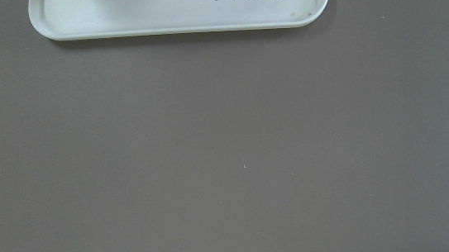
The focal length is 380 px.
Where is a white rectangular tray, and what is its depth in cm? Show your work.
Pixel: (66, 10)
Opposite edges: (29, 10), (322, 10)
Size in the image = 322 - 29 = 293 px
True size ≈ 30.5 cm
Depth = focal length × true size / size in the image = 380 × 30.5 / 293 = 39.6 cm
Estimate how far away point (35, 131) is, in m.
0.395
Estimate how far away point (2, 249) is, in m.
0.387
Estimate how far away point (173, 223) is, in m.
0.379
